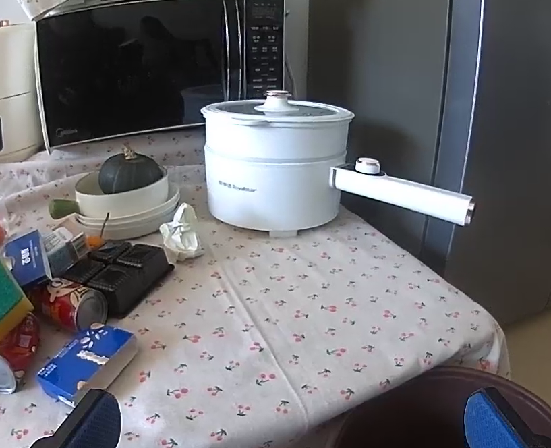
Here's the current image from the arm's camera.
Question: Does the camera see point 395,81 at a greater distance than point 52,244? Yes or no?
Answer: yes

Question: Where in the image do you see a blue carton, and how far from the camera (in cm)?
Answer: 86,363, 33.1 centimetres

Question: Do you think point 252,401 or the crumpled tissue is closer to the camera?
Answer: point 252,401

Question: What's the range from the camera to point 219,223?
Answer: 65.8 centimetres

